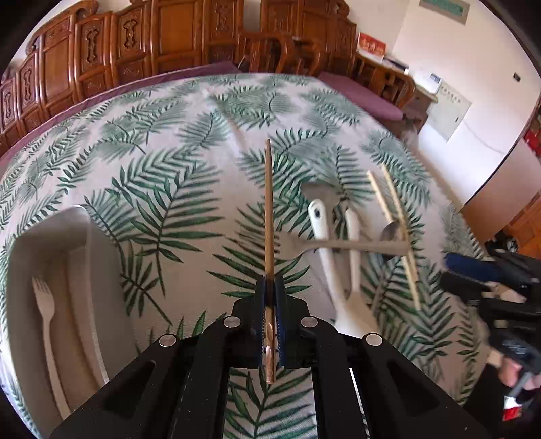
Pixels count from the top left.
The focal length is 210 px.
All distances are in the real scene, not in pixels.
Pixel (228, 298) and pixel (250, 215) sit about 3.2 inches from each other.
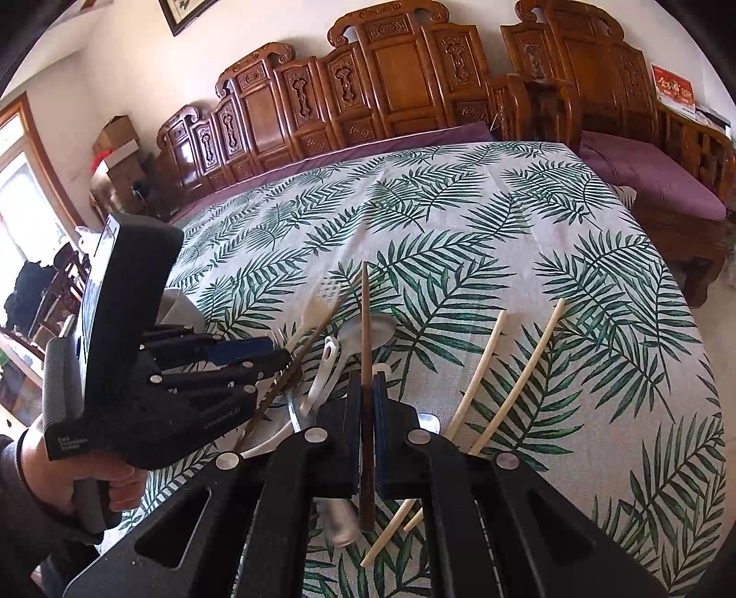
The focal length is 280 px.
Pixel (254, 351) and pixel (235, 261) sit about 9.5 inches from each other.
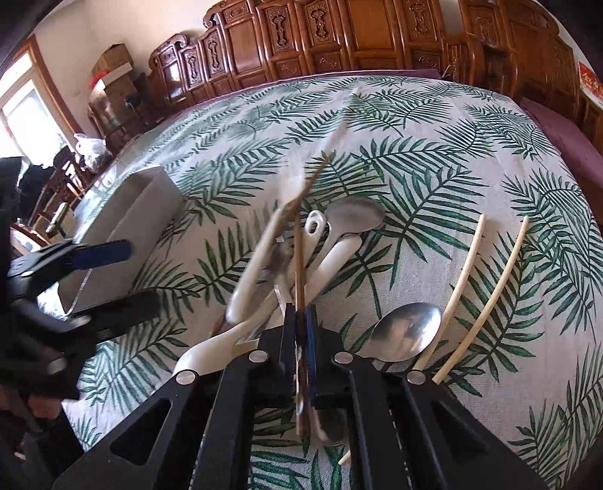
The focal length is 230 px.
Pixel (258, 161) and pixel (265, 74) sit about 45.8 inches from each other.
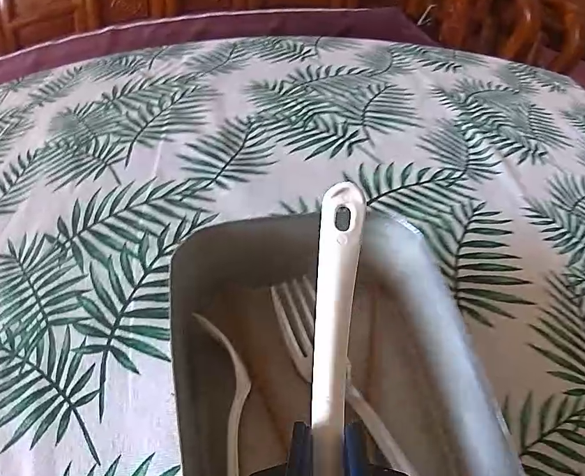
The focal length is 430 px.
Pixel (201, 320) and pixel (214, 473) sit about 2.8 inches from each other.
